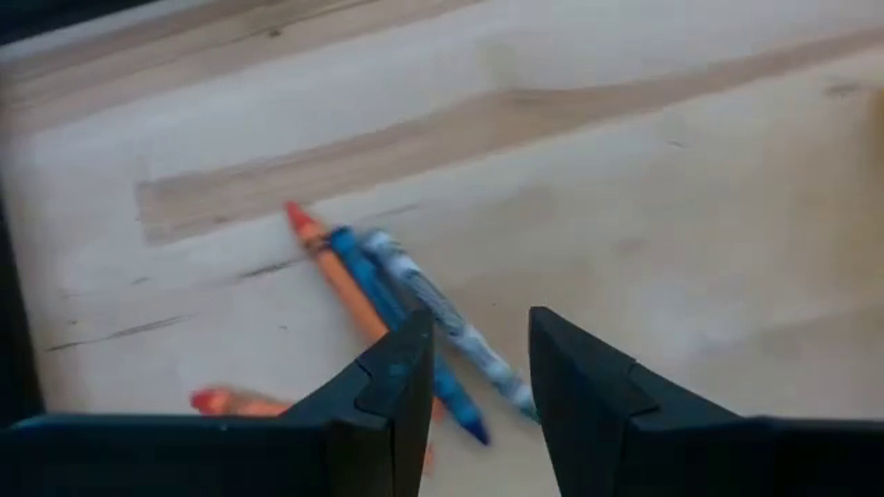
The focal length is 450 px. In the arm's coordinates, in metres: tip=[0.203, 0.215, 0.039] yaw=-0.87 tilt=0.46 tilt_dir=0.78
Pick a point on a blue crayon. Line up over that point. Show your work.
Blue crayon: at (449, 392)
Going straight down, the gripper lands at: (479, 321)
Gap right in the image ≈ -0.011 m
Gap up in the image ≈ -0.024 m
Image right, in the arm's axes = (cos(yaw), sin(yaw)) = (cos(-0.87), sin(-0.87)) = (0.645, -0.764)
Image up, in the arm's axes = (-sin(yaw), cos(yaw)) = (0.764, 0.645)
Move = gap right × image right + gap up × image up = -0.011 × (0.645, -0.764) + (-0.024) × (0.764, 0.645) = (-0.025, -0.007) m
Goal = tip + move = (0.203, 0.215) + (-0.025, -0.007) = (0.178, 0.208) m
Length of the move = √((-0.025)² + (-0.007)²) = 0.026 m
Lined up before moving (within 0.02 m)? 0.026 ≥ 0.02, so no
